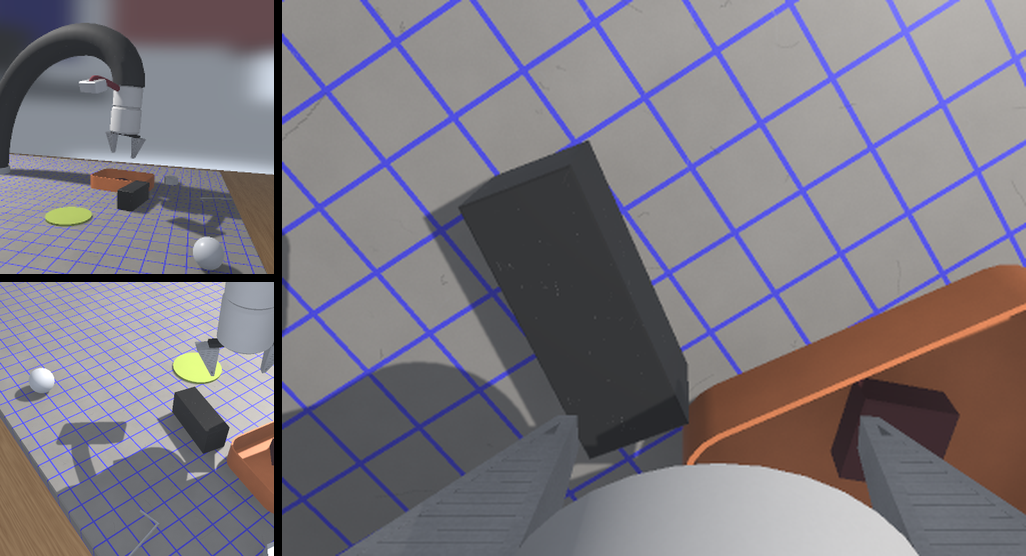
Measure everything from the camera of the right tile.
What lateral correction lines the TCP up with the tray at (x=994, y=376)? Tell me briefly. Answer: Roughly 115 millimeters to the right.
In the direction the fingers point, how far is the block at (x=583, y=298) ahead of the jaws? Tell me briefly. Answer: Approximately 64 millimeters.
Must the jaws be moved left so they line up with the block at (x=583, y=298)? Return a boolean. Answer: True
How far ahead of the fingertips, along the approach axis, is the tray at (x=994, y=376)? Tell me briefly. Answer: Still 113 millimeters.
